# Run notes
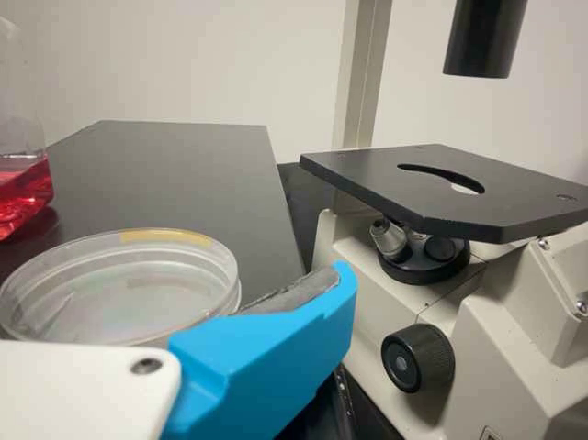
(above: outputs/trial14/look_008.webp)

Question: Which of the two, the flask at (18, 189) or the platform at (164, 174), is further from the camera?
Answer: platform

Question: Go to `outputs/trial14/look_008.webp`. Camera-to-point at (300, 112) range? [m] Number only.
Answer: 1.027

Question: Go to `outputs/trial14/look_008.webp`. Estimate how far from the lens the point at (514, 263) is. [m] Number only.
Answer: 0.263

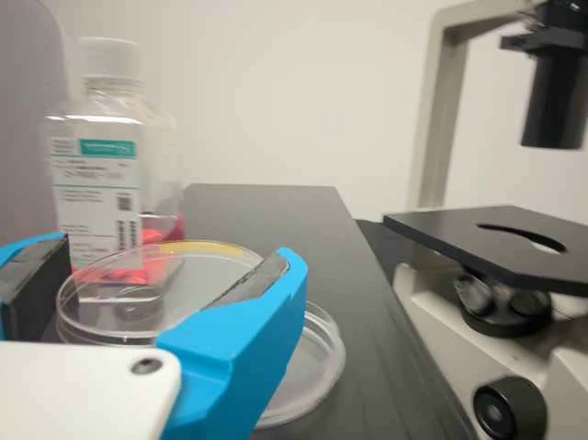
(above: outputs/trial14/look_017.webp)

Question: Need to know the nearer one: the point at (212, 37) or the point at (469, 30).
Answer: point at (469, 30)

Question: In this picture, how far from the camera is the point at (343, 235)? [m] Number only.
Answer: 0.420

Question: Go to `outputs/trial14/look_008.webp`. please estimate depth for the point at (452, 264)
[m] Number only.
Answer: 0.324

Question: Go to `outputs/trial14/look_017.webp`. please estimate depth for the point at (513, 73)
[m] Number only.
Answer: 0.968

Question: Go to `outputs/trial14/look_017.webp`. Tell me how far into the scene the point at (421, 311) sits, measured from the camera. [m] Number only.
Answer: 0.417

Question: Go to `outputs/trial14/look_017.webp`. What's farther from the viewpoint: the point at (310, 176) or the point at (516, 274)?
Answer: point at (310, 176)

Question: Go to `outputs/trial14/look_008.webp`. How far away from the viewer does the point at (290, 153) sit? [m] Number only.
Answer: 1.069

